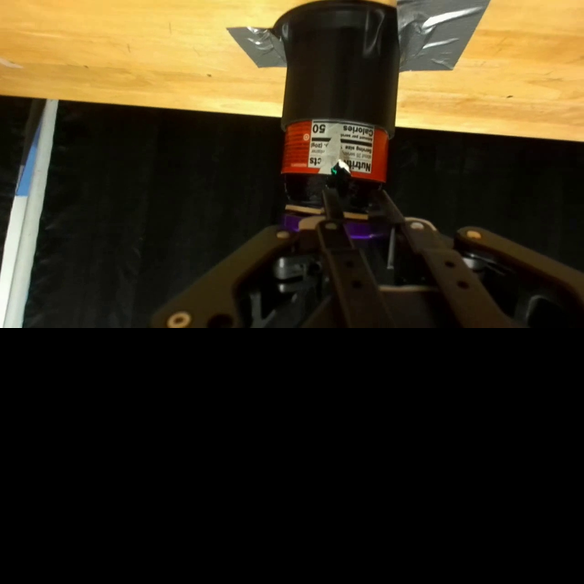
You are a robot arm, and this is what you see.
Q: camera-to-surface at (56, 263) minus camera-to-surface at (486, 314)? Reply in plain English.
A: The gap is 71.7 cm.
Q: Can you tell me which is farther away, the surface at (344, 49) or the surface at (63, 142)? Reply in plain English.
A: The surface at (63, 142) is further.
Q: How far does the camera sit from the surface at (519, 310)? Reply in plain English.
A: 10.3 cm.
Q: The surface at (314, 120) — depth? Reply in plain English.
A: Approximately 20.8 cm.
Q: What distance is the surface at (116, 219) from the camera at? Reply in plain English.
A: Maybe 77.8 cm.
